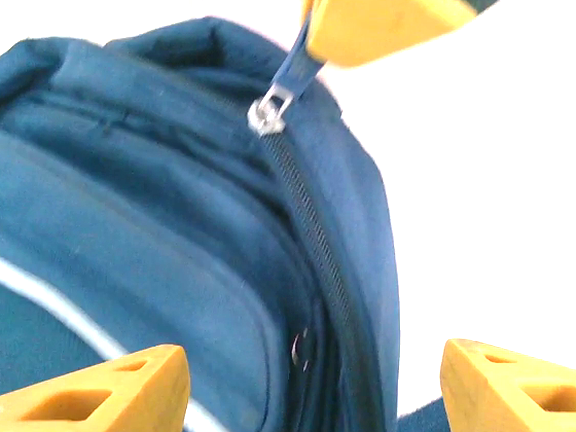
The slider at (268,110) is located 0.075 metres from the end effector's fingertips.
